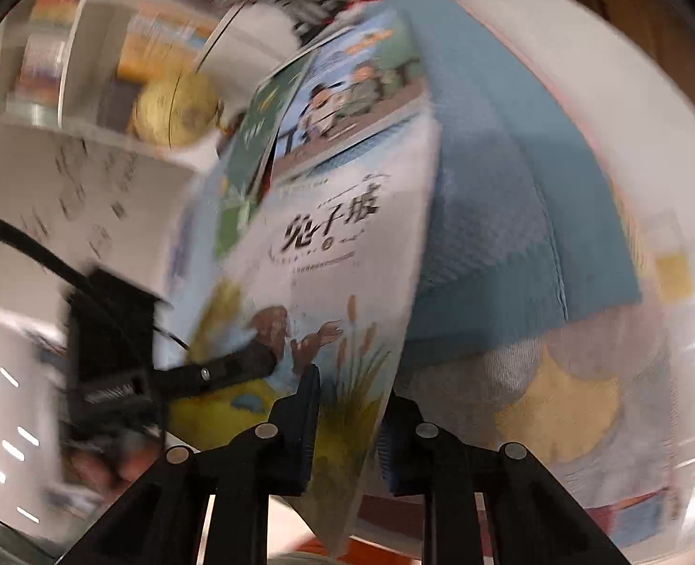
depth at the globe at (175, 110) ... 44.2 centimeters
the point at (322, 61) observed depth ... 28.1 centimeters
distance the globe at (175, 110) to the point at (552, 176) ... 62.7 centimeters
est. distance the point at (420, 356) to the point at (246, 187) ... 26.5 centimeters
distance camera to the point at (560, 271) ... 10.7 centimeters
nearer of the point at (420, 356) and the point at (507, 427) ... The point at (507, 427)
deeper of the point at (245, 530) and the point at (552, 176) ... The point at (552, 176)
